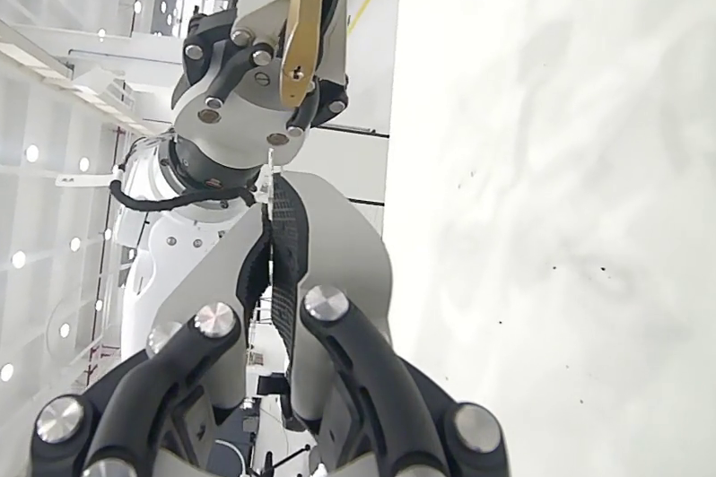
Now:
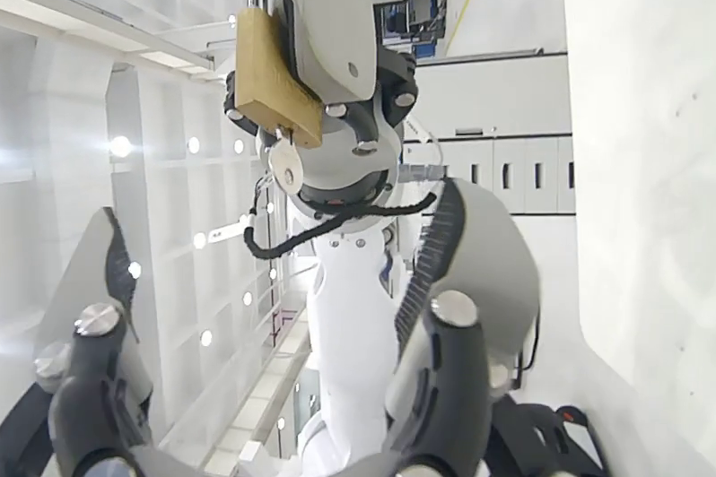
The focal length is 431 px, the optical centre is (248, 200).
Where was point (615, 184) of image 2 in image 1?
[408, 238]
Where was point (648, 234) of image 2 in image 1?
[429, 281]
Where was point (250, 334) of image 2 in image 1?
[61, 371]
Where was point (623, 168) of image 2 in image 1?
[415, 225]
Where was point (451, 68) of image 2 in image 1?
hidden
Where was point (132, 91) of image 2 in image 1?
out of view
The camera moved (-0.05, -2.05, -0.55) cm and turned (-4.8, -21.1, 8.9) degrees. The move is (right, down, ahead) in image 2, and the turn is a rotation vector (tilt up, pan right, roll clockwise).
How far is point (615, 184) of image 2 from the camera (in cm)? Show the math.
Same point in image 1: (408, 238)
Lens distortion: too large to triangulate
Depth ≈ 40.4 cm
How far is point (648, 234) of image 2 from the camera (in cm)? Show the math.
Same point in image 1: (429, 281)
Lens distortion: too large to triangulate
Depth ≈ 35.1 cm
